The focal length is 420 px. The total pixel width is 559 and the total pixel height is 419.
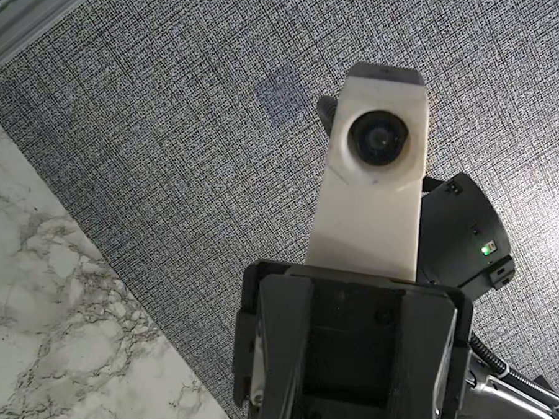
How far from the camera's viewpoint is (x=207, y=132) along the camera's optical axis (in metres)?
0.690

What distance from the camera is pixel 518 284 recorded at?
697 millimetres

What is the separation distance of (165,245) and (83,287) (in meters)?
0.163

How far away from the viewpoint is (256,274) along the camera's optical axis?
0.181 meters

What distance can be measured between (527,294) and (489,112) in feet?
1.032

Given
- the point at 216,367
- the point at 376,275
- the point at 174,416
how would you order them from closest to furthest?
the point at 376,275, the point at 174,416, the point at 216,367

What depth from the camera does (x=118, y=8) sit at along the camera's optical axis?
663 mm

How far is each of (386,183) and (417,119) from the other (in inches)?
0.94

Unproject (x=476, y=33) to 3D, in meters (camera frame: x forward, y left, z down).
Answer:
(0.627, -0.305, -0.251)

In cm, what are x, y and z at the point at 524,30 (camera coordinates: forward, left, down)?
(62.0, -38.0, -25.8)

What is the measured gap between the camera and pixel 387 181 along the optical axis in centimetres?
15.4

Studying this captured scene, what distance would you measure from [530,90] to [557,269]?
0.978 feet

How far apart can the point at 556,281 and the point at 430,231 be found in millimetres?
629

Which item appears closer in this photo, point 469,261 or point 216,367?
point 469,261

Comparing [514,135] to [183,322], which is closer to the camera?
[514,135]

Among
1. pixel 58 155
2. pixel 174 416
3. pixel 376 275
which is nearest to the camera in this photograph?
pixel 376 275

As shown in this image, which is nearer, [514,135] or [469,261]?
[469,261]

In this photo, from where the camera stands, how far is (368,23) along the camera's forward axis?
640mm

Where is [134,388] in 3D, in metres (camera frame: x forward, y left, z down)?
(0.560, 0.186, 0.223)

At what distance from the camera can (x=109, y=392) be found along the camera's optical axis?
0.523 metres

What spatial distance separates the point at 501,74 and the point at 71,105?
670mm

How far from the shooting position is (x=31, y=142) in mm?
714

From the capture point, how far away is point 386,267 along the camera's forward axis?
16.3 centimetres
